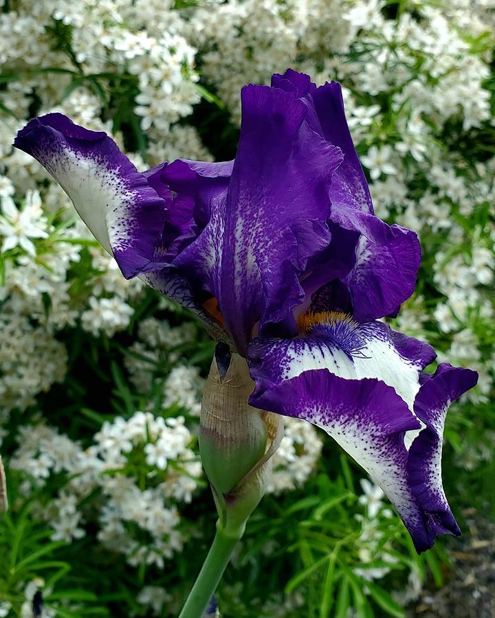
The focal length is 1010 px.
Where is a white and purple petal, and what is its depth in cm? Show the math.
Pixel: (358, 430)
Edges: (302, 373), (430, 545)
Apparent size = √((430 - 302)² + (545 - 373)²) = 214 px
Physical size ≈ 5.7 cm
Depth = focal length × physical size / apparent size = 1010 × 5.7 / 214 = 26.9 cm
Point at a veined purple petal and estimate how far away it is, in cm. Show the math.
Pixel: (267, 215)
Edges: (240, 351), (291, 93)
Apparent size = √((291 - 240)² + (351 - 93)²) = 263 px
Physical size ≈ 7.4 cm
Depth = focal length × physical size / apparent size = 1010 × 7.4 / 263 = 28.4 cm
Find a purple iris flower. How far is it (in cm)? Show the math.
Pixel: (283, 276)
Edges: (60, 115), (458, 533)
Apparent size = √((458 - 60)² + (533 - 115)²) = 577 px
Physical size ≈ 16.8 cm
Depth = focal length × physical size / apparent size = 1010 × 16.8 / 577 = 29.4 cm
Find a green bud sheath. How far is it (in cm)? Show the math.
Pixel: (235, 439)
Edges: (228, 353), (240, 524)
Apparent size = √((240 - 228)² + (524 - 353)²) = 171 px
Physical size ≈ 5.2 cm
Depth = focal length × physical size / apparent size = 1010 × 5.2 / 171 = 30.7 cm
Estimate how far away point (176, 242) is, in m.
0.307
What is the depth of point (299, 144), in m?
0.287
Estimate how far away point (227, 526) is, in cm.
31.1
